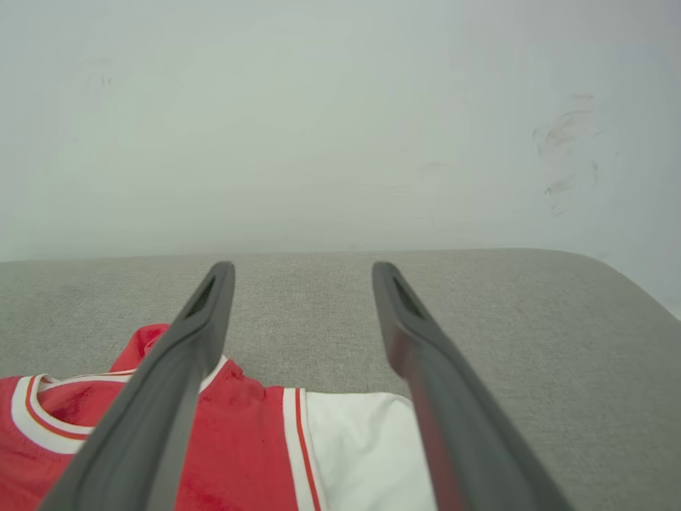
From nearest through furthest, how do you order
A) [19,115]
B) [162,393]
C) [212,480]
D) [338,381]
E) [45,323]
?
[162,393] → [212,480] → [338,381] → [45,323] → [19,115]

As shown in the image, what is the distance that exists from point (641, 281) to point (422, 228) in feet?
1.491

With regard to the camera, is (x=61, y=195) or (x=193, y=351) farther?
(x=61, y=195)

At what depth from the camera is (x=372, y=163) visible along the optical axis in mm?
605

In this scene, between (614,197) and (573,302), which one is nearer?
(573,302)

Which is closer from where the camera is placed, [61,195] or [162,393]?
[162,393]

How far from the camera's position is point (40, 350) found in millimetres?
321

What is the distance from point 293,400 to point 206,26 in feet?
1.789

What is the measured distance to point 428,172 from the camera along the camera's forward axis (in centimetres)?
61.4

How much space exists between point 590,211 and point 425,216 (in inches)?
11.24

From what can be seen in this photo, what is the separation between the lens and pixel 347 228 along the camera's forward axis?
669 mm

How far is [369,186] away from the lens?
62.5 cm

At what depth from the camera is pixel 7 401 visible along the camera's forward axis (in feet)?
0.686

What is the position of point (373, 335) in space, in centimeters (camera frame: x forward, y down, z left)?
(34.0, 7.7, -3.1)

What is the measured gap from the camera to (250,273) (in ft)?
1.455

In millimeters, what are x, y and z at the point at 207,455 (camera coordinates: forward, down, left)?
(190, 115, 76)

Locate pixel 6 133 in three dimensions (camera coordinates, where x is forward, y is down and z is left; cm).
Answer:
(56.9, -23.4, 63.7)

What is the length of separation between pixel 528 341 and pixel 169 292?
1.292 feet

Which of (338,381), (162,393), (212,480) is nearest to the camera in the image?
(162,393)

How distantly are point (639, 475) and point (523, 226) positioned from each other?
48.9 centimetres

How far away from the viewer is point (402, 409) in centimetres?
25.4

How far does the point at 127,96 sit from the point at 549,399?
70.1 centimetres

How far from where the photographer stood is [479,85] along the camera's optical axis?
545mm
